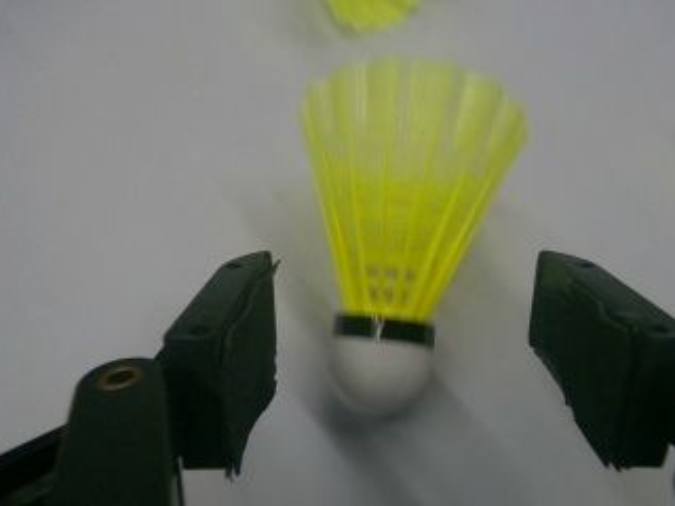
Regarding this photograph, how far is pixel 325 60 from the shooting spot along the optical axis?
0.199m

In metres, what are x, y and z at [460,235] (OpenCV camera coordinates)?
(0.035, -0.005, 0.127)

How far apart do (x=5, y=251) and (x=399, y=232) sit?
0.412 feet

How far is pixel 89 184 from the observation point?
164mm

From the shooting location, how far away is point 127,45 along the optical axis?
0.203 meters

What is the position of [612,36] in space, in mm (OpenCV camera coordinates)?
(132, -103, 210)

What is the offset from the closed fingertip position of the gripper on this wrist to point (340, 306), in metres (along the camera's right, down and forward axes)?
(-0.014, 0.010, 0.030)

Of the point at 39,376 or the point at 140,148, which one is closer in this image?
the point at 39,376

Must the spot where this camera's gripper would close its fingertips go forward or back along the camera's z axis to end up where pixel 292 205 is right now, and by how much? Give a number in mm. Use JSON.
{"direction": "forward", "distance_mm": 48}

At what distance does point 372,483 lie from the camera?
11.7cm

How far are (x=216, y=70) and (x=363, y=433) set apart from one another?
0.156 meters

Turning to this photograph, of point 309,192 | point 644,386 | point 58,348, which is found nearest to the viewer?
point 644,386

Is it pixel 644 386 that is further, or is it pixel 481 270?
pixel 481 270

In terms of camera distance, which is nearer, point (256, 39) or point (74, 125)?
point (74, 125)

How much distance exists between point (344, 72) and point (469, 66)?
0.180 ft

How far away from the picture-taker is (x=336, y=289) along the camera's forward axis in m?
0.144

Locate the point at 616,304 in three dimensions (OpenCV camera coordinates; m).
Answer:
(0.046, 0.008, 0.072)

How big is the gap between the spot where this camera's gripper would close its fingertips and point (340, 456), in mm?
50

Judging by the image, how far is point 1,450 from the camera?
0.121 m

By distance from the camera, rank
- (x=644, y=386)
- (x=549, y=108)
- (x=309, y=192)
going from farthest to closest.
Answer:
(x=549, y=108) > (x=309, y=192) > (x=644, y=386)

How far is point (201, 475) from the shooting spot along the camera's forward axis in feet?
0.354

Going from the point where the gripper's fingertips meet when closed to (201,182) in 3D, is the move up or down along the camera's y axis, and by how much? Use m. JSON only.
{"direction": "up", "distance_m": 0.031}

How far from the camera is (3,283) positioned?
5.71 inches

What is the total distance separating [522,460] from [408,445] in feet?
0.100

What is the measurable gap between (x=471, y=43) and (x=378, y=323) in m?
0.158

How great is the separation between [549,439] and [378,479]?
48mm

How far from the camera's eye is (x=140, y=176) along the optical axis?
166 millimetres
